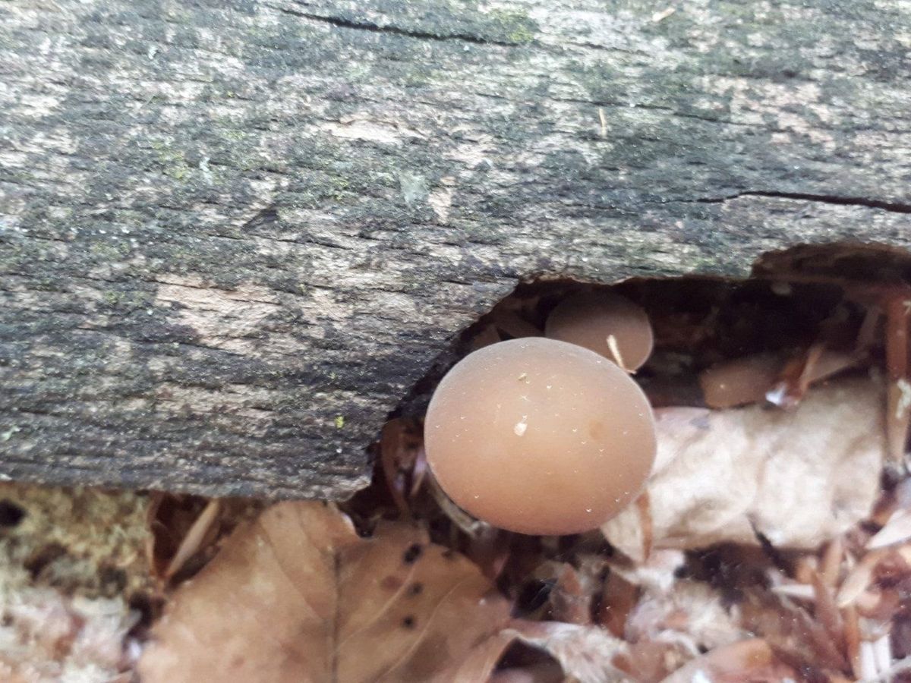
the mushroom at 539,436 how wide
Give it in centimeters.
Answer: 3.1 cm
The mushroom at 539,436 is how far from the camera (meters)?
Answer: 0.115 m
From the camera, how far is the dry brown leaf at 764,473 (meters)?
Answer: 0.149 m
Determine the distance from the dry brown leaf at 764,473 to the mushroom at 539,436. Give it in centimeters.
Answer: 5.5 cm
